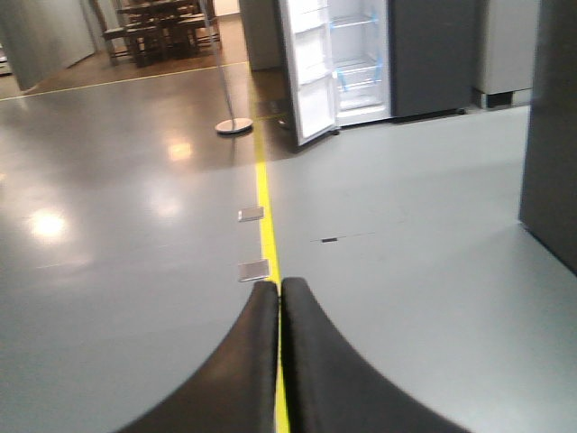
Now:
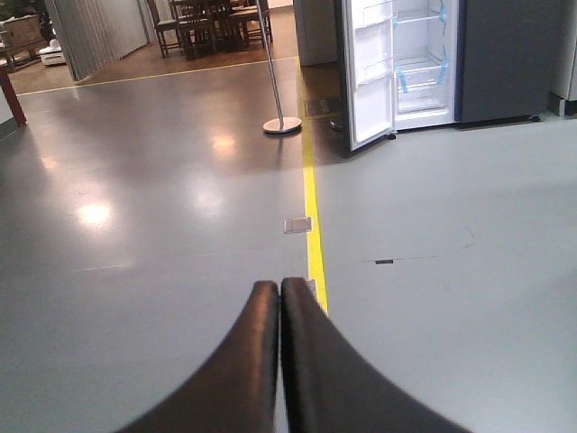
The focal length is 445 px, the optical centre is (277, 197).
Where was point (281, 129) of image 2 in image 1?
[233, 129]
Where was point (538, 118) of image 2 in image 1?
[464, 111]
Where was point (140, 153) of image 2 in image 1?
[94, 158]
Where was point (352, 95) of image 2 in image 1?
[295, 94]
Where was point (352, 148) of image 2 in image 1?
[300, 143]
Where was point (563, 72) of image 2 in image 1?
[482, 69]
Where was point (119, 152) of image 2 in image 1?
[73, 158]
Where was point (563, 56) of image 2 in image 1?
[481, 55]
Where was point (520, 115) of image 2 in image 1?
[447, 109]
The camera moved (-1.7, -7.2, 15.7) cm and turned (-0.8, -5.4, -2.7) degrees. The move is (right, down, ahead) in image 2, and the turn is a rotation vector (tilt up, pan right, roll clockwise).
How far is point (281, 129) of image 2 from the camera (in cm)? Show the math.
In image 1: (233, 129)
Lens distortion: small
Without the rotation = (233, 129) rotated by (0.8, 5.4, 2.7) degrees = (278, 122)
Disparity in y = 122 - 129 = -7 px, too small to triangulate
Depth by eye ≈ 296.8 cm
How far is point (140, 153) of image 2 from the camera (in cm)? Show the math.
In image 1: (94, 158)
Lens distortion: small
Without the rotation = (94, 158) rotated by (0.8, 5.4, 2.7) degrees = (143, 146)
Disparity in y = 146 - 153 = -7 px, too small to triangulate
Depth by eye ≈ 302.4 cm
